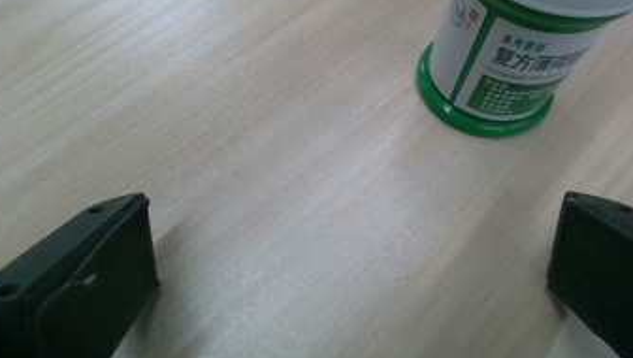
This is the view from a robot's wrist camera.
What distance separates the small jar at [535, 34] from the camera? About 0.085 metres.
What distance separates point [603, 283] from the camera? About 0.074 metres.
What distance separates point [549, 227] from the camera? About 0.105 metres.
What distance separates point [583, 87] from the camera? About 0.126 metres.
What distance separates point [14, 63] from the camera? About 0.125 metres.
What distance separates point [502, 164] from the camera? About 0.113 metres.
